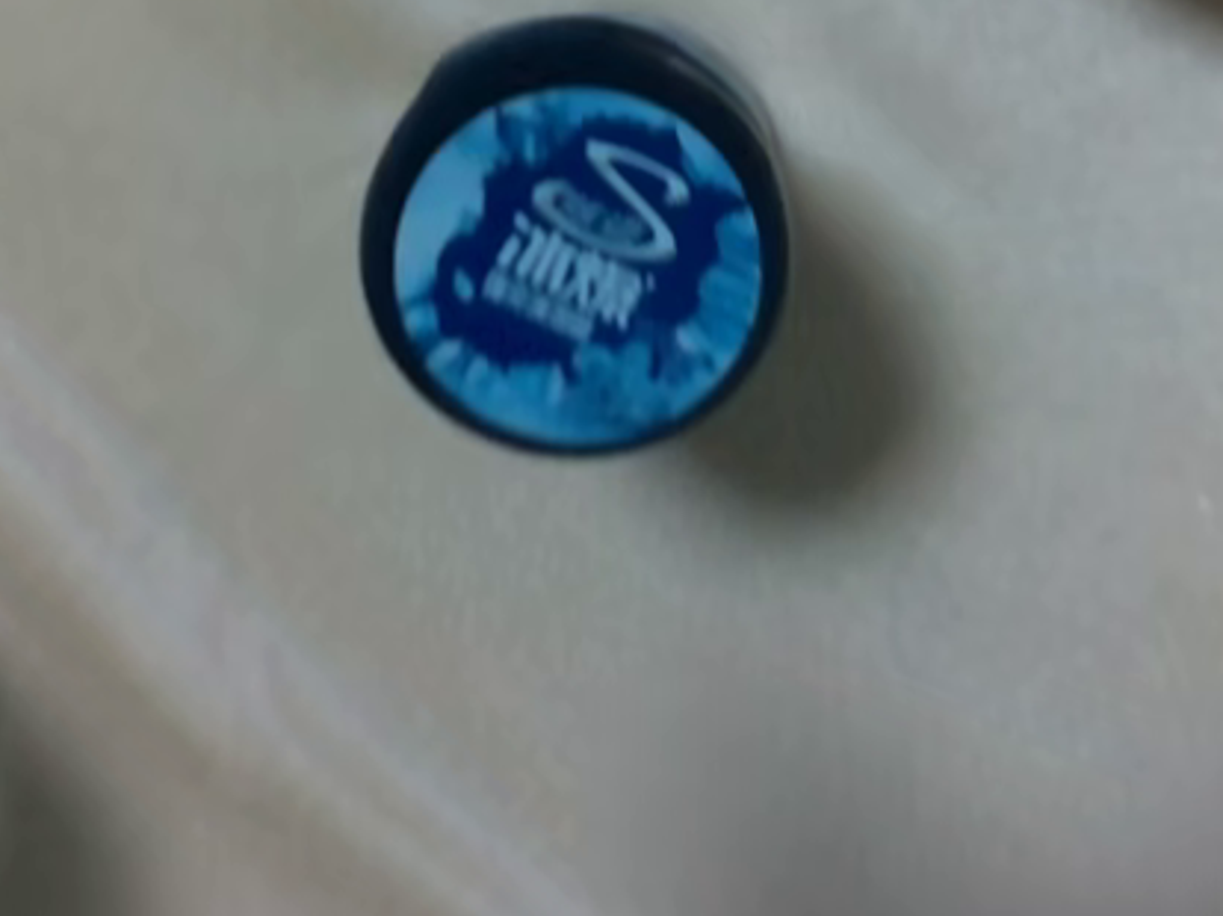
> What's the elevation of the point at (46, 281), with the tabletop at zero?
0.0 centimeters
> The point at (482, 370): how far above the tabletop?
8.4 centimeters
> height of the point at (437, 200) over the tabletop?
8.8 centimeters
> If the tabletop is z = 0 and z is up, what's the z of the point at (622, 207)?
8.6 centimeters
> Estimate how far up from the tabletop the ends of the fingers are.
15.9 centimeters
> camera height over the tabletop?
27.4 centimeters
